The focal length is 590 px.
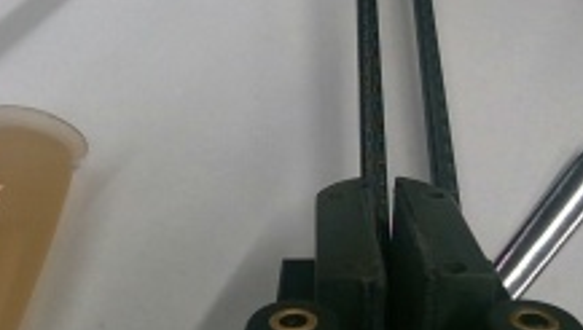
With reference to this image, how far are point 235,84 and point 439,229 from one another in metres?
0.077

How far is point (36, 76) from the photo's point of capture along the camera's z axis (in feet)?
0.478

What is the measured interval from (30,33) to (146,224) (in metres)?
0.064

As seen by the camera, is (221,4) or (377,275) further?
(221,4)

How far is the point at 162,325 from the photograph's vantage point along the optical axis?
0.114 metres

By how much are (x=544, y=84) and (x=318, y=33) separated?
0.062 m

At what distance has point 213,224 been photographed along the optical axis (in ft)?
0.416

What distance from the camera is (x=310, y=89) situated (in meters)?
0.148

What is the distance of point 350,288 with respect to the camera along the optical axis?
7.7 centimetres

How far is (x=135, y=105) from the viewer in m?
0.142

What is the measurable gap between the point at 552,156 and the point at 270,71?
0.242 ft

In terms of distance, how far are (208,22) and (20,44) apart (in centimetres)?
4.7

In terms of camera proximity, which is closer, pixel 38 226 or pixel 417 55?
pixel 38 226

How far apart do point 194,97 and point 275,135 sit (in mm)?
22

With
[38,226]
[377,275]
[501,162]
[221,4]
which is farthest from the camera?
[221,4]

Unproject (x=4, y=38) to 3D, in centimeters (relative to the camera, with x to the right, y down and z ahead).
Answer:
(-7.2, -3.1, 15.1)

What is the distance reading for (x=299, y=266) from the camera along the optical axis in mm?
89

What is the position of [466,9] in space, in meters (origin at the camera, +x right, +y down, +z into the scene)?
(0.050, -0.045, 0.167)

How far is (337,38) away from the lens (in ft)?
0.518

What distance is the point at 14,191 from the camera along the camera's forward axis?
113 millimetres

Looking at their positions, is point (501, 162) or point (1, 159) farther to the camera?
point (501, 162)

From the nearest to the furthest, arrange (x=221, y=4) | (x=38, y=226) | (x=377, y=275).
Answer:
1. (x=377, y=275)
2. (x=38, y=226)
3. (x=221, y=4)

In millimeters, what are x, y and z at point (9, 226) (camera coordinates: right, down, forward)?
(-52, 12, 110)
